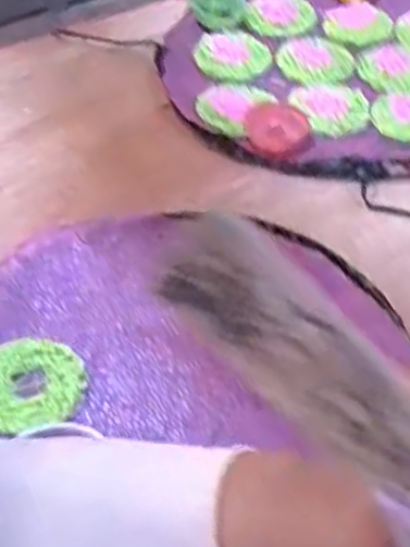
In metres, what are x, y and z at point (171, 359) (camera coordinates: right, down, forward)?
(-0.025, 0.064, 0.597)

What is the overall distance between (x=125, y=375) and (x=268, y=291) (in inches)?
17.07

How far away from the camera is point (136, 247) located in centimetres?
67.8

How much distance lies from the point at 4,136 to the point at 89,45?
179 mm

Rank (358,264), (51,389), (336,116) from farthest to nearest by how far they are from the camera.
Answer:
(336,116) → (358,264) → (51,389)

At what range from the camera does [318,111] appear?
0.788 meters

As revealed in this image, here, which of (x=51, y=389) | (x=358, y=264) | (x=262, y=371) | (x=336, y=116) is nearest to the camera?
(x=262, y=371)

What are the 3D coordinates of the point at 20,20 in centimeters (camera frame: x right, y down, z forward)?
(-27.2, -37.6, 121.5)

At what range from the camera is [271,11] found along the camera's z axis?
36.47 inches

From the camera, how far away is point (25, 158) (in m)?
0.769

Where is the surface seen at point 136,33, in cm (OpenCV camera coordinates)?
(-7.9, -28.0, 94.3)

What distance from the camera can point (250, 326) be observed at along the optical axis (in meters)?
0.176

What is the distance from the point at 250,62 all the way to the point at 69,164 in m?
0.234

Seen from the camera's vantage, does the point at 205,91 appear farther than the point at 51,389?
Yes

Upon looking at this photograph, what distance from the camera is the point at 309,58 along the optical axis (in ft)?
2.812

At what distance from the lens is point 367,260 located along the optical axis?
66.4 cm

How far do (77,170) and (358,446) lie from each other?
0.601 metres

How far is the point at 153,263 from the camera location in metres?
0.660

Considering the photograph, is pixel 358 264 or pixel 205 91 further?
pixel 205 91

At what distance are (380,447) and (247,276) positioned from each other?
53 mm

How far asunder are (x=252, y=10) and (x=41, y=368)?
0.513m

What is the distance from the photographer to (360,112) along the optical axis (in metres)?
0.783
